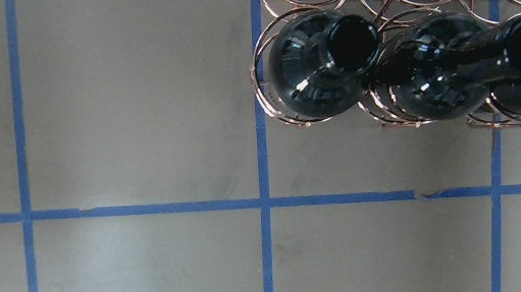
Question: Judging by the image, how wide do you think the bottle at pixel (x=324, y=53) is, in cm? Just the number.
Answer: 6.8

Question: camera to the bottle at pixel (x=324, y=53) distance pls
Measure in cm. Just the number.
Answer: 22.5

